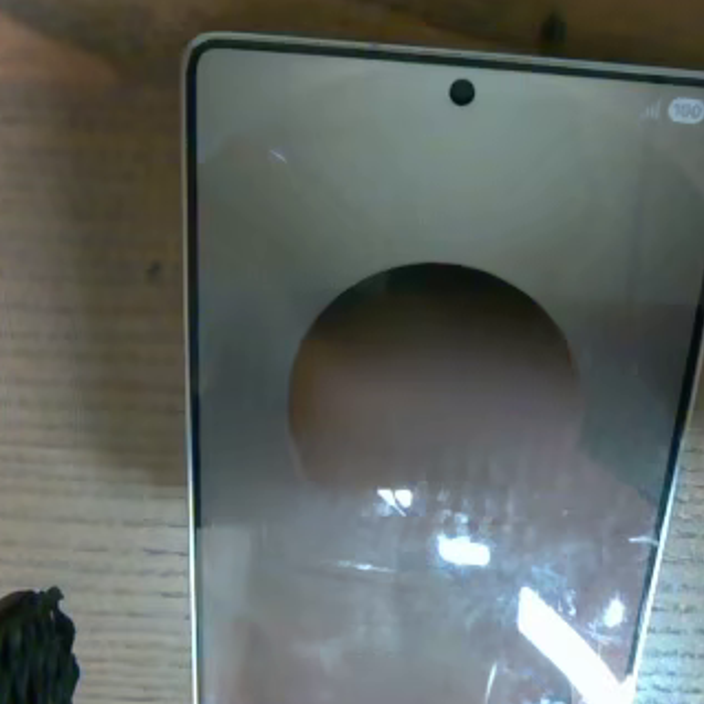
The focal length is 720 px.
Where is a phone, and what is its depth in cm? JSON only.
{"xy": [457, 206], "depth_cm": 10.3}
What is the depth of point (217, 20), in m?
0.103
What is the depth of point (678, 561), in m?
0.128
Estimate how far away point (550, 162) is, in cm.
10.0
